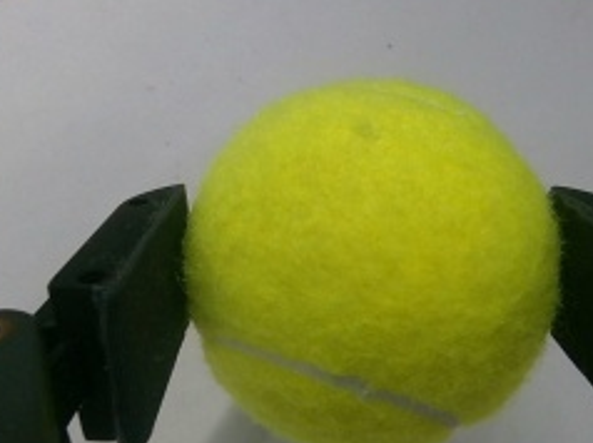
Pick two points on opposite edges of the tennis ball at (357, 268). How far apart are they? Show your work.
Actual size: about 6.7 cm
Edge pixels: (188, 268), (559, 268)
Size in pixels = 559 - 188 = 371 px
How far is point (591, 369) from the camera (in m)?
0.095
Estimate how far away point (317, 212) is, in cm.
8.6
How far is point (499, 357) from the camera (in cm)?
9.1
